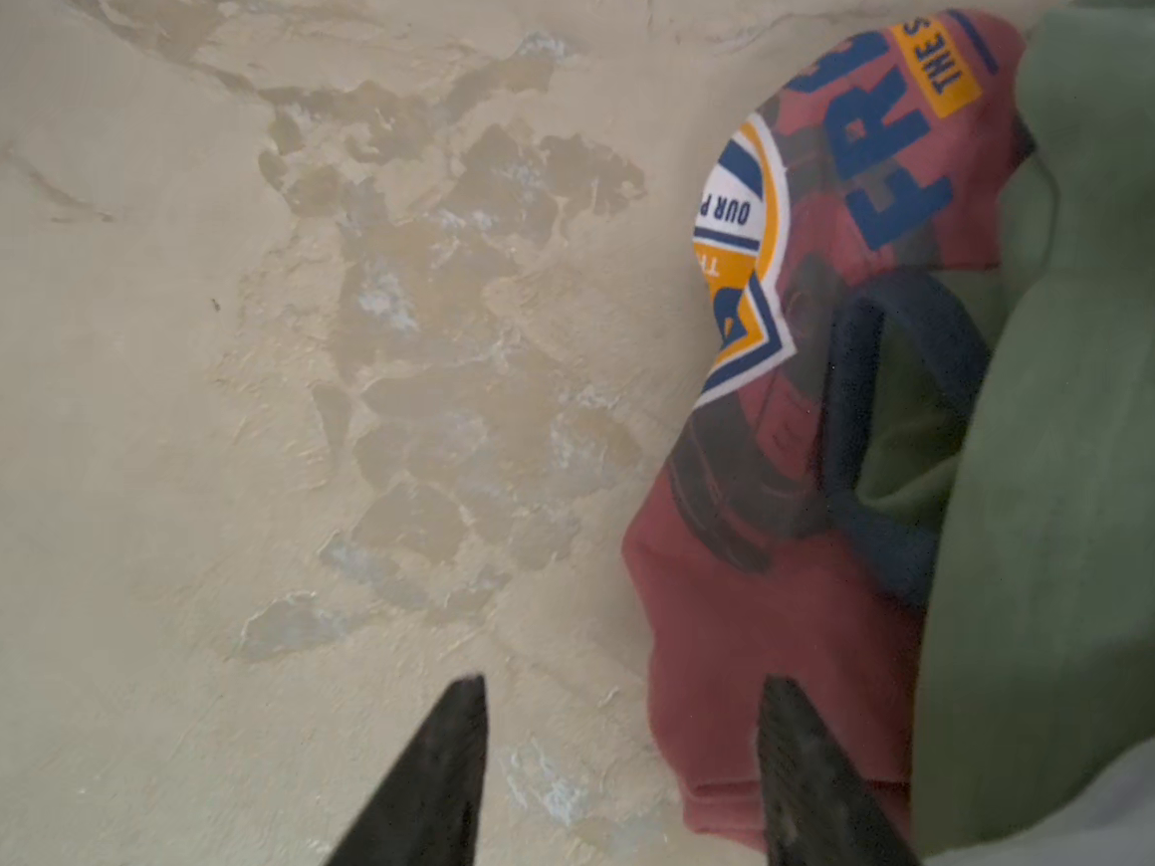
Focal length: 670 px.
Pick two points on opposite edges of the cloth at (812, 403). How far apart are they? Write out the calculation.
Physical size ≈ 18.2 cm
Edge pixels: (737, 839), (877, 30)
Size in the image = √((877 − 737)² + (839 − 30)²) = 821 px
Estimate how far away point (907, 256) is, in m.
0.169
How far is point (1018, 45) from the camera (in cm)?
16.9
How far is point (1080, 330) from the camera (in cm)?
11.6
